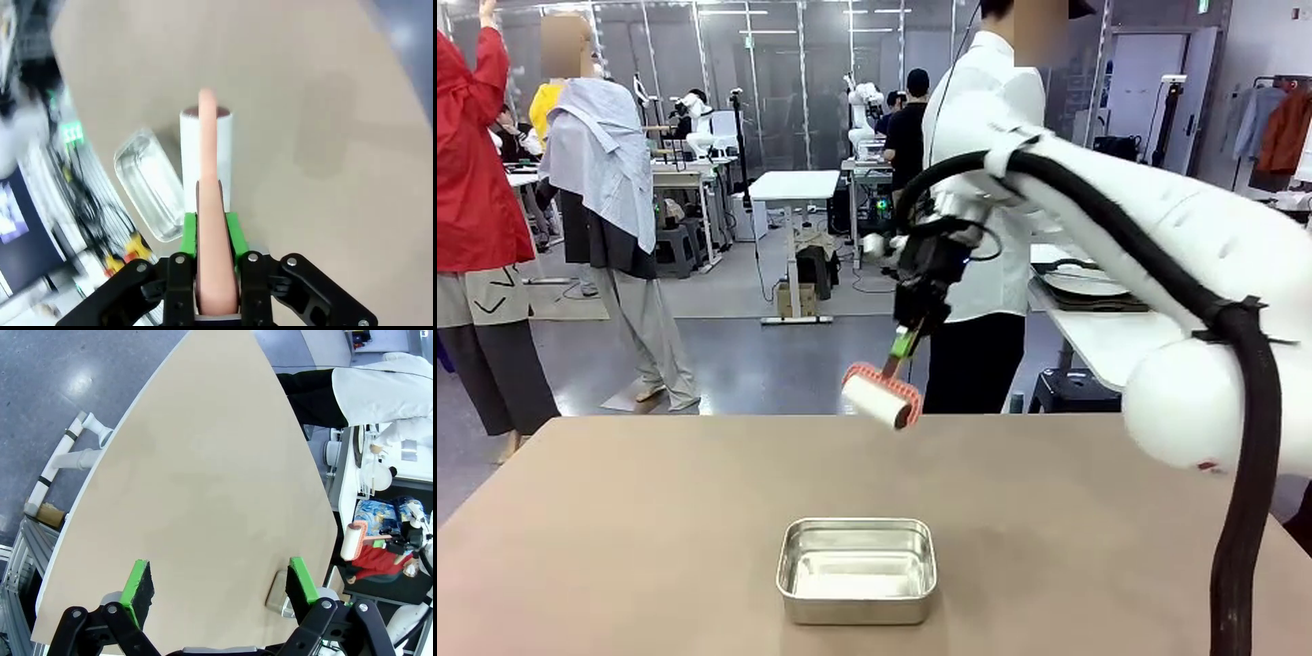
I need to know which of the point at (x=387, y=388) and the tabletop at (x=203, y=465) is farther from the camera.
Options: the point at (x=387, y=388) | the tabletop at (x=203, y=465)
the point at (x=387, y=388)
what depth is the point at (x=23, y=537) at
Options: 617 mm | 318 mm | 84 mm | 164 mm
617 mm
For the point at (x=240, y=427) and the point at (x=329, y=611), whose distance to the camera is larger?
Options: the point at (x=329, y=611) | the point at (x=240, y=427)
the point at (x=240, y=427)
What depth does the camera see the point at (x=57, y=619) at?
Options: 124 mm | 75 mm | 204 mm
204 mm
Could you estimate how far the point at (x=45, y=485) is from the camera?
Options: 383 mm | 809 mm
809 mm
What distance separates the point at (x=365, y=605) from the camera?
Options: 58 mm | 88 mm
88 mm
